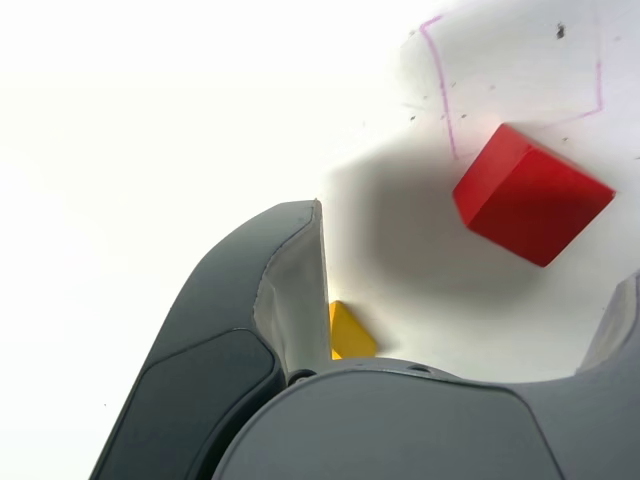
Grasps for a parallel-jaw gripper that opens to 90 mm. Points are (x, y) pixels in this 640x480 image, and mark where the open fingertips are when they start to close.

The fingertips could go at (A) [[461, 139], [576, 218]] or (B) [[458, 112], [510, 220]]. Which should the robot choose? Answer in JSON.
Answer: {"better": "A", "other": "finger_hits_object"}

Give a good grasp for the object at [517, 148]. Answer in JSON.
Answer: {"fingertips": [[477, 243], [571, 119]]}

